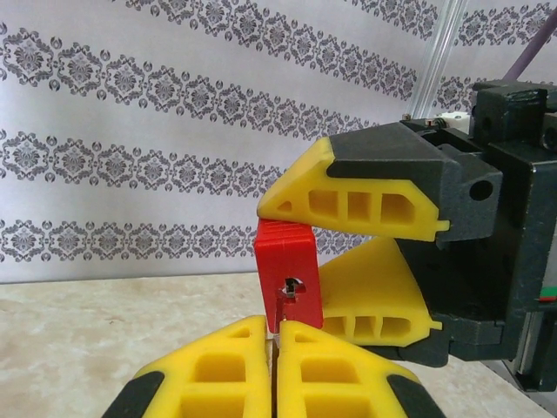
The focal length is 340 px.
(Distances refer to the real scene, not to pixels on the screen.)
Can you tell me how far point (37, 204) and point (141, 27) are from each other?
30.8 cm

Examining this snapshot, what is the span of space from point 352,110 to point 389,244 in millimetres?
645

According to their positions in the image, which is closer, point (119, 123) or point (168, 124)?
point (119, 123)

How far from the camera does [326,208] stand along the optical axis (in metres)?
0.116

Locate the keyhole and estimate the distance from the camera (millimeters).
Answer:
[290,286], 119 millimeters

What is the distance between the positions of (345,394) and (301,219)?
0.068 metres

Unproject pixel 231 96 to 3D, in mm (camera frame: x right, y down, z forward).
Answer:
(-74, -205, 605)

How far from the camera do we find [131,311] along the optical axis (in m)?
0.535

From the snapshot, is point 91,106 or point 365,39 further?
point 365,39

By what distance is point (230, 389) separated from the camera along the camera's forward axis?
2.34 inches

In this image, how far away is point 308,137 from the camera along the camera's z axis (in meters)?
0.714

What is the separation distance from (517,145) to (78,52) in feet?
1.801

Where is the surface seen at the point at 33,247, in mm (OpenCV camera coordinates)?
(-376, 56, 533)

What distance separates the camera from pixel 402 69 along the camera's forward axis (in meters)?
0.765

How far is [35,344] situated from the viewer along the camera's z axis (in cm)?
43.0

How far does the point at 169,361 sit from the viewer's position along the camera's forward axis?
6.8cm

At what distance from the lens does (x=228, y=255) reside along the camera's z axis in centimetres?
71.9

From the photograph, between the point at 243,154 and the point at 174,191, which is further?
the point at 243,154
